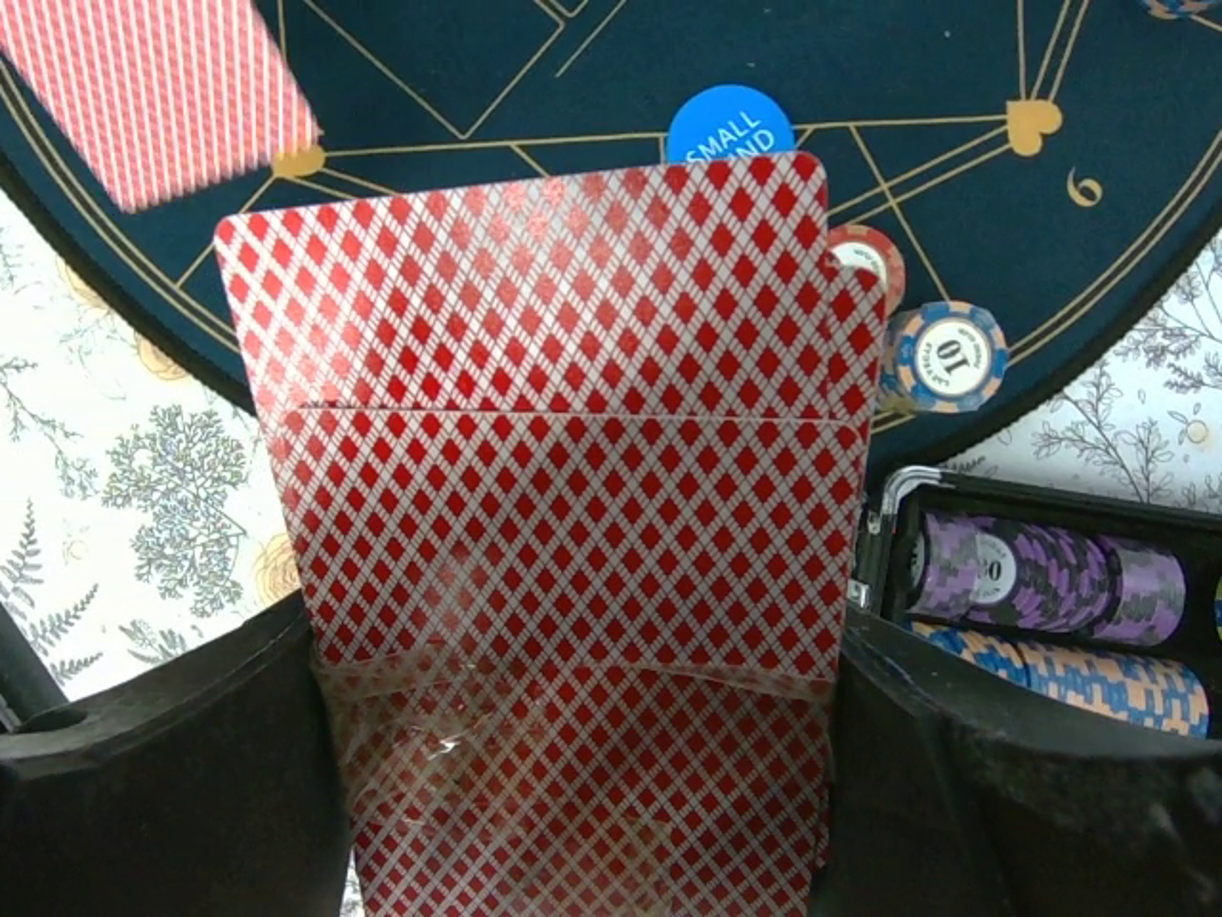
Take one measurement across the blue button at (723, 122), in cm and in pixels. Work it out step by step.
Actual size ≈ 4.5 cm
Edge pixels: (670, 128), (785, 115)
Size in the image = √((785 − 670)² + (128 − 115)²) = 116 px
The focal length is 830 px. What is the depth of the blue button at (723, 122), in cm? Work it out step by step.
Distance from the camera = focal length × actual size ÷ size in the image = 830 × 4.5 ÷ 116 = 32.2 cm
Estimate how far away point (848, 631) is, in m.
0.104
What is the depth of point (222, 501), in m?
0.330
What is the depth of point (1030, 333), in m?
0.329
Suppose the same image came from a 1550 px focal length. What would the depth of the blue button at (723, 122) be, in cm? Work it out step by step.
Distance from the camera = focal length × actual size ÷ size in the image = 1550 × 4.5 ÷ 116 = 60.1 cm
